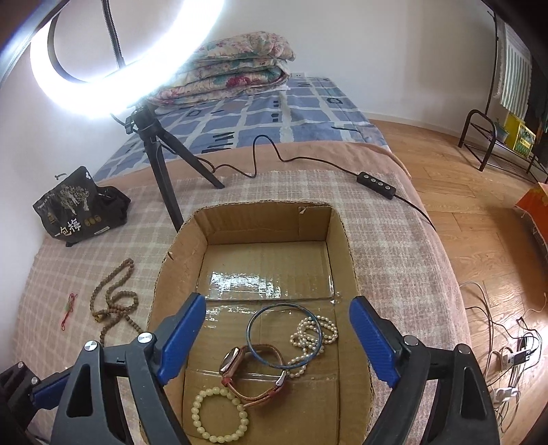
Find the depth of the spot at pixel (289, 345). In inches, please.
Answer:
It's roughly 7.4 inches from the lens.
Can you tell how far the spot at pixel (117, 254) is from the camera, in inches?
Answer:
Looks like 11.3 inches.
From this vantage point, how far off is the spot at pixel (160, 177), in inches?
Answer:
Approximately 9.5 inches.
Of the two, the spot at pixel (296, 70) and the spot at pixel (172, 353), which one is farther back?
Answer:
The spot at pixel (296, 70) is more distant.
From the camera, how far is the spot at pixel (129, 98), in inches?
Answer:
The depth is 6.0 inches.
